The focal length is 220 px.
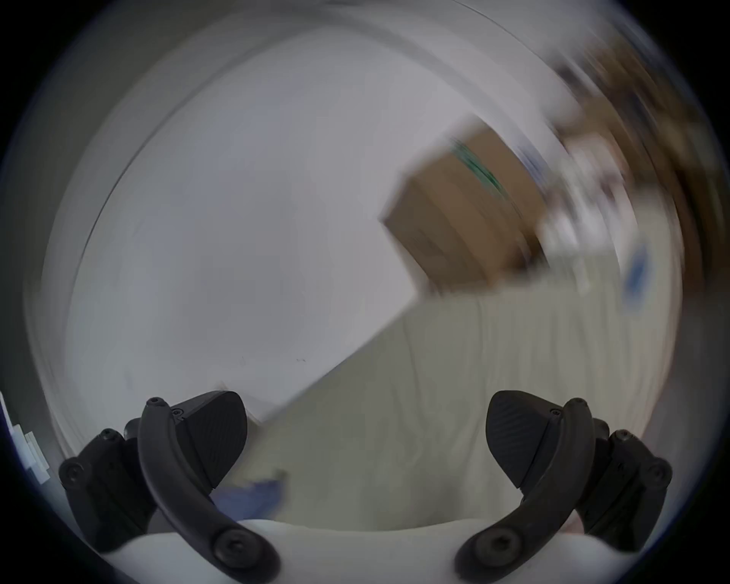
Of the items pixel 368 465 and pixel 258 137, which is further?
pixel 258 137

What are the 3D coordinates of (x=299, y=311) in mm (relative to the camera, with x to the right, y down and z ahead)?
(-397, 116, 1259)

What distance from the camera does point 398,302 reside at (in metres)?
1.275

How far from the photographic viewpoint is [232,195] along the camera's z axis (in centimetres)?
123.6

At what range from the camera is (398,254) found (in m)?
1.278

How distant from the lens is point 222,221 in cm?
123.8

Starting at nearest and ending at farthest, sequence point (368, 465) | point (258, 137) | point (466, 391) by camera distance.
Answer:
point (368, 465)
point (466, 391)
point (258, 137)

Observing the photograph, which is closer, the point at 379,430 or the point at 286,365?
the point at 379,430

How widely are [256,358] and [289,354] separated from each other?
243 mm

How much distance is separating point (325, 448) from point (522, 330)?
72.2cm

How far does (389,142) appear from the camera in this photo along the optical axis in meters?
1.261

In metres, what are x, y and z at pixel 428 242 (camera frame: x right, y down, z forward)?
(0.297, -0.233, 0.961)

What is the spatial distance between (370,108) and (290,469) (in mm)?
2128

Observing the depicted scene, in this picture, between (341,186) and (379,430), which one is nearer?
(379,430)

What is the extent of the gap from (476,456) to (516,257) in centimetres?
69.2

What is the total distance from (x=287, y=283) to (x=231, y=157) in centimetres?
110.0

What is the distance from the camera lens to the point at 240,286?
124.8 centimetres

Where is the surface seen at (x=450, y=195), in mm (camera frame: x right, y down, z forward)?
(304, -344, 678)

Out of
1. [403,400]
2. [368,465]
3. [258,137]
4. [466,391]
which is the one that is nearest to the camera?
[368,465]

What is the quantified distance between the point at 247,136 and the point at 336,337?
5.409 feet

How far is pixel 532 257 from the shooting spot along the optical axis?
68.0 centimetres

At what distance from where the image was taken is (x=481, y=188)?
0.677 meters

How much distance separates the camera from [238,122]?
1.208 metres
